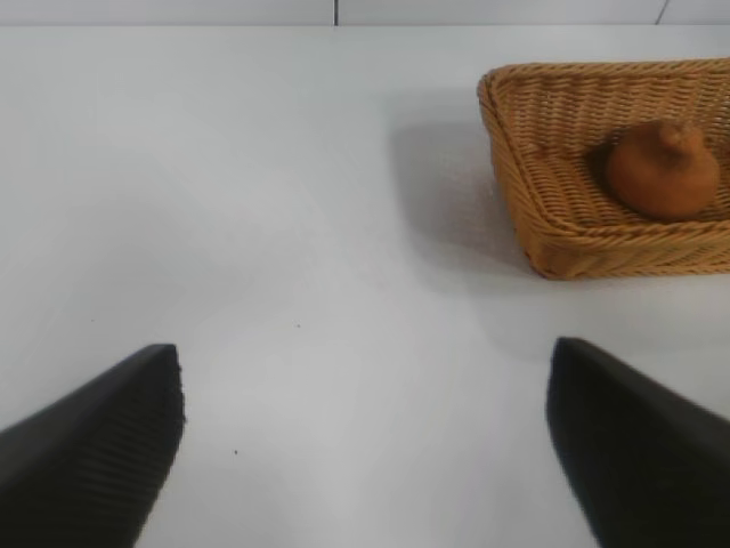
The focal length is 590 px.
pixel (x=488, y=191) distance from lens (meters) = 0.52
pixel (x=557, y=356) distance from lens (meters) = 0.12
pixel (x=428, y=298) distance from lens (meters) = 0.44
